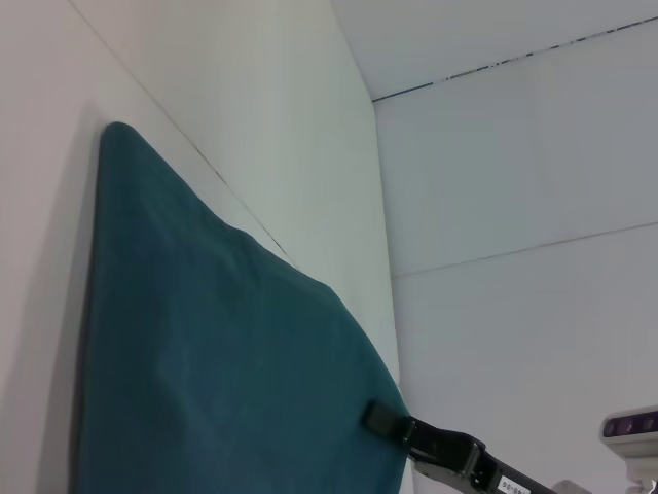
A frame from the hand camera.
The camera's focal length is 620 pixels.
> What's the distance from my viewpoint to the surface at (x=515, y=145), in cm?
106.4 cm
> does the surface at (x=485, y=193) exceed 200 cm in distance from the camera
no
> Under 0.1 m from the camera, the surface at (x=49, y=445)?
no
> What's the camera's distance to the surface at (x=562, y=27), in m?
1.096 m
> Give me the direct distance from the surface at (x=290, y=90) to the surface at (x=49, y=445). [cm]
53.5 cm
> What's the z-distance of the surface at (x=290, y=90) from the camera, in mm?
721 mm
